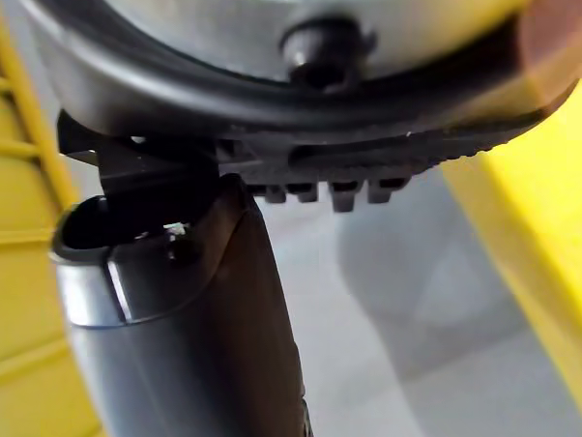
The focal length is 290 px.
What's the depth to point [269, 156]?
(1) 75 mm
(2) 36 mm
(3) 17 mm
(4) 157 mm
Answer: (1)
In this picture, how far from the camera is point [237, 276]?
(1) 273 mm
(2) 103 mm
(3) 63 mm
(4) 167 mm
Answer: (3)
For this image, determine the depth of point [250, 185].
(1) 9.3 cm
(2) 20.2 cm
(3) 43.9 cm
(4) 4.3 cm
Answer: (1)
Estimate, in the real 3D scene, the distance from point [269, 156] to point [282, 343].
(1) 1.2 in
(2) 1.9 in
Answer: (2)
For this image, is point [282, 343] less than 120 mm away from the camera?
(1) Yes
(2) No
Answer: (1)
